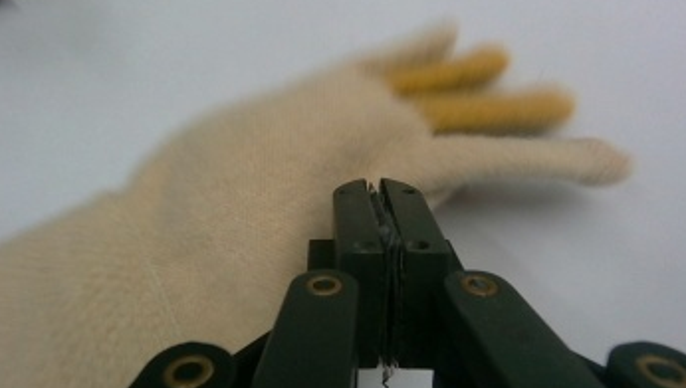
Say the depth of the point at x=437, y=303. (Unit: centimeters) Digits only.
7.3

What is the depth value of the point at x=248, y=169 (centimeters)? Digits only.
15.5

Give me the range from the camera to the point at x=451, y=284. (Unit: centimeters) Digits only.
7.1

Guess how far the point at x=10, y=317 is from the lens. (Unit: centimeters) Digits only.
11.6

